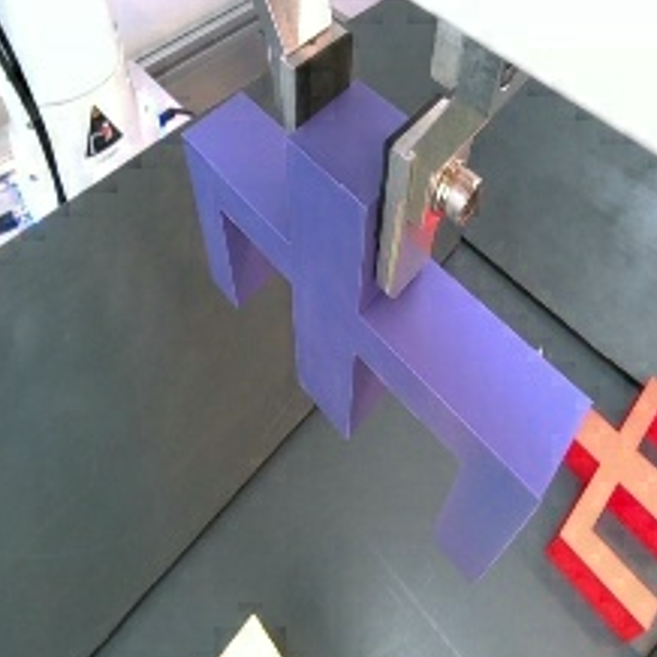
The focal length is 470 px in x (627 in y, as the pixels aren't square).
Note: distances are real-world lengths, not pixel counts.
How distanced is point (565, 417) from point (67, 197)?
0.45 m

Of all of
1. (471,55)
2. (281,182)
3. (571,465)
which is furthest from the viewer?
(571,465)

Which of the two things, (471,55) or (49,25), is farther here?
(49,25)

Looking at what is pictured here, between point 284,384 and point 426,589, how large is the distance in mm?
164

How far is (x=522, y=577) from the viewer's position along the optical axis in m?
0.36

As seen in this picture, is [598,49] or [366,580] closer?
[598,49]

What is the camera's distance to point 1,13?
33.7 centimetres

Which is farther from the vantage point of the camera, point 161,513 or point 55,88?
point 55,88

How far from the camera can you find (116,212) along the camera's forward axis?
32.7 centimetres

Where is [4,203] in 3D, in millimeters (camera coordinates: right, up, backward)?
(-334, 97, -478)

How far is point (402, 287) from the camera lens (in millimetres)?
147

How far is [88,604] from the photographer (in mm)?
325

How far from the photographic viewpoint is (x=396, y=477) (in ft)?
1.31

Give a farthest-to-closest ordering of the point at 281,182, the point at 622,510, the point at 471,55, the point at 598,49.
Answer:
the point at 622,510 → the point at 281,182 → the point at 471,55 → the point at 598,49

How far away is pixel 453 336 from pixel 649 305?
379mm

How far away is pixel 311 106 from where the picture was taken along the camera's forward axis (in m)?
0.14

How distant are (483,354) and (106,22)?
15.59 inches

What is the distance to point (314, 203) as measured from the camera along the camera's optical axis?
145mm

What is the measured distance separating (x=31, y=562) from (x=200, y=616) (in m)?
0.12

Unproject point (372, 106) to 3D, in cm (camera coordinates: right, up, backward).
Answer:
(1.4, 5.3, -14.8)

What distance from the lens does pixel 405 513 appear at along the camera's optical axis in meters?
0.39

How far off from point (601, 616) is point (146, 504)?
0.34 meters

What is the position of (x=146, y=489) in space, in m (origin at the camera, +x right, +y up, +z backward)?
(-0.133, -0.088, -0.344)
